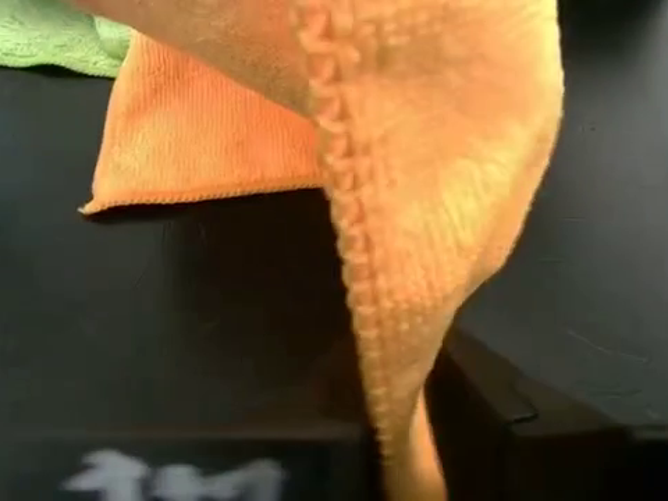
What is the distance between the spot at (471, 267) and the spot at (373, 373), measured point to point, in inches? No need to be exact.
1 inch.
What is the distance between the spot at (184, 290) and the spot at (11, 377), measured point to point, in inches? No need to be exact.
2 inches.
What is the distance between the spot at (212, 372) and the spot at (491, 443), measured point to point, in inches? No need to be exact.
4 inches.
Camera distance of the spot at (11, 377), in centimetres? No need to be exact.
13 centimetres.
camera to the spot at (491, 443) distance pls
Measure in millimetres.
62 millimetres.
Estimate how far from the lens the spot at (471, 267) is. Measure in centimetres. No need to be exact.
8 centimetres.
